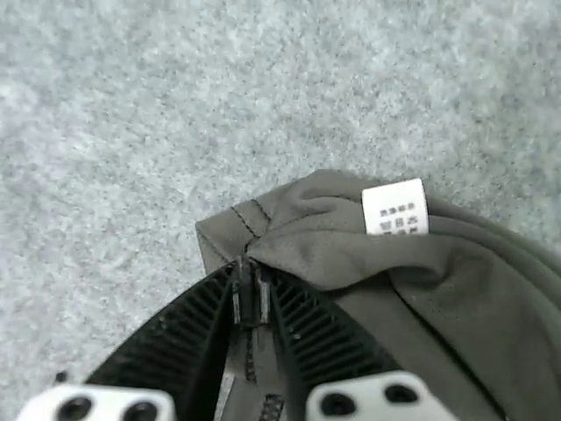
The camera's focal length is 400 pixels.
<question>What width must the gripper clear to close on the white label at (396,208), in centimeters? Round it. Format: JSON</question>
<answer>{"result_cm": 2}</answer>
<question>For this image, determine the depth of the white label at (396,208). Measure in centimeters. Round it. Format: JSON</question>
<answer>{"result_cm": 12}</answer>
